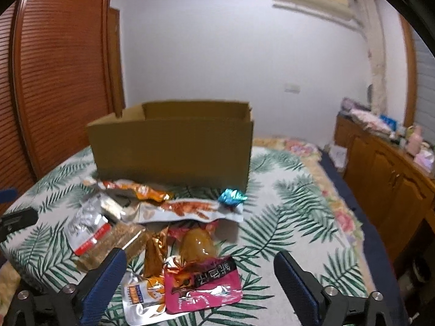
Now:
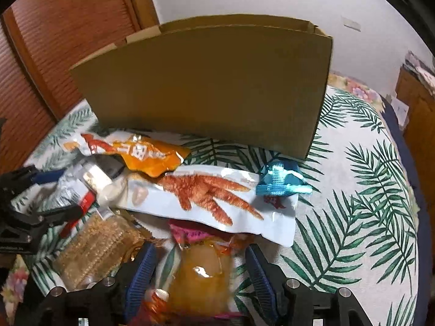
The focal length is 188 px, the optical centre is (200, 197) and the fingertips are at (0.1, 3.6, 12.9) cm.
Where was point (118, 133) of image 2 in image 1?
[123, 180]
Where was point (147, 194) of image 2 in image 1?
[154, 213]
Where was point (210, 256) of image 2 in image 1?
[202, 232]
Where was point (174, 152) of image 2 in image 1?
[164, 193]
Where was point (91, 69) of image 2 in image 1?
[102, 132]
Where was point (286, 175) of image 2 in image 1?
[234, 193]
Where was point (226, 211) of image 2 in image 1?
[204, 214]
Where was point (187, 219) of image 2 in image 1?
[183, 219]
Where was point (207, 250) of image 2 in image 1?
[200, 230]
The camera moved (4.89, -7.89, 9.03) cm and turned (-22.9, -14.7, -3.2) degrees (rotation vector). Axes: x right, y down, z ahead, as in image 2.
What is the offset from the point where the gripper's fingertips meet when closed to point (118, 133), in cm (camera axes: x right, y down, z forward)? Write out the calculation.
Match in image 1: (123, 180)
Lens distortion: large, but it has little effect on this depth
Corrected for the turn = (123, 180) rotated by (22.9, 14.7, 3.2) degrees = (173, 97)
Parallax in x = 173 - 118 = 55 px
Pixels from centre = 173 - 200 = -27 px
Depth = (focal length * move right - pixels from centre * move ahead) / parallax = (188 * 4.89 - (-27) * 9.03) / 55 = (919.32 - (-243.81)) / 55 = 1163.13 / 55 = 21.1 cm
Right of the camera ≈ -10.3 cm
Down from the camera ≈ -8.0 cm
Offset = (right, down, depth) - fingertips = (-10.3, -8.0, 21.1) - (0.1, 3.6, 12.9) = (-10.4, -11.6, 8.2) cm
If I closed now, would that point be between the fingertips? no
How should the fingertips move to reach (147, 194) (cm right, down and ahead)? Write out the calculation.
Match in image 1: (154, 213)
Lens distortion: small
Corrected for the turn = (154, 213) rotated by (22.9, 14.7, 3.2) degrees = (204, 135)
Parallax in y = 135 - 194 = -59 px
Pixels from centre = 135 - 197 = -62 px
Depth = (focal length * move down - pixels from centre * move ahead) / parallax = (188 * (-7.89) - (-62) * 9.03) / (-59) = (-1483.32 - (-559.86)) / (-59) = -923.46 / (-59) = 15.7 cm
Right of the camera = (x - centre x) * depth / focal length = (147 - 200) * 15.7 / 188 = -4.4 cm
Down from the camera = (y - centre y) * depth / focal length = (194 - 197) * 15.7 / 188 = -0.3 cm
Offset = (right, down, depth) - fingertips = (-4.4, -0.3, 15.7) - (0.1, 3.6, 12.9) = (-4.5, -3.9, 2.8) cm
If I closed now, would that point be between the fingertips? no
